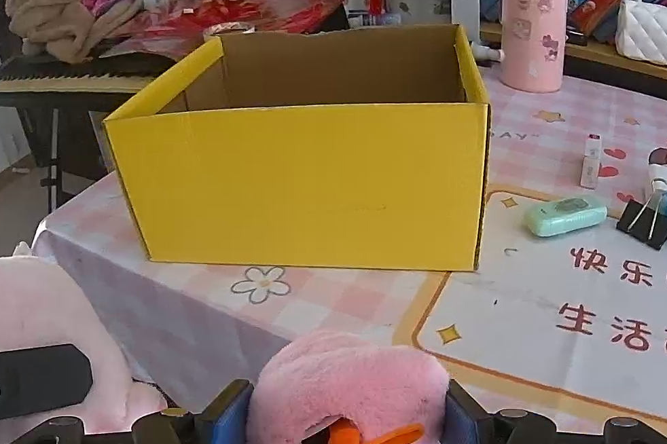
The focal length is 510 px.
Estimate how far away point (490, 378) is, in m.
0.264
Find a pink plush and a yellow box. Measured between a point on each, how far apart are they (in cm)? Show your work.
Pink plush: pixel (323, 377), depth ≈ 12.1 cm
Yellow box: pixel (342, 148), depth ≈ 28.3 cm
Difference in the image plane ≈ 9.5 cm
Depth difference = 28.3 − 12.1 = 16.2 cm
Total distance = √(difference in the image plane² + depth difference²) = √(9.5² + 16.2²) = 18.8 cm
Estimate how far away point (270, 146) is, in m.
0.289
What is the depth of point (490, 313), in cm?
30.1
